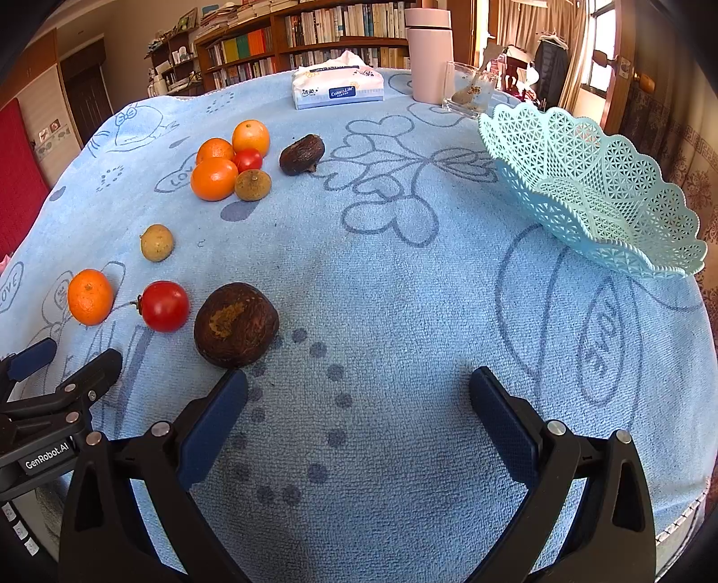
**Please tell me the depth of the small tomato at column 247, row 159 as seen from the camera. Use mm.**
201

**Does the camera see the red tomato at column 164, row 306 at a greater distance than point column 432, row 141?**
No

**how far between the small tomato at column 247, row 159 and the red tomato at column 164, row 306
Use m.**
0.15

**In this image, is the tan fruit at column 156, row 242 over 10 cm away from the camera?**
Yes

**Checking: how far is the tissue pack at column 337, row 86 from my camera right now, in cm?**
29

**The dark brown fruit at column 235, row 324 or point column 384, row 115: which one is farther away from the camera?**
point column 384, row 115

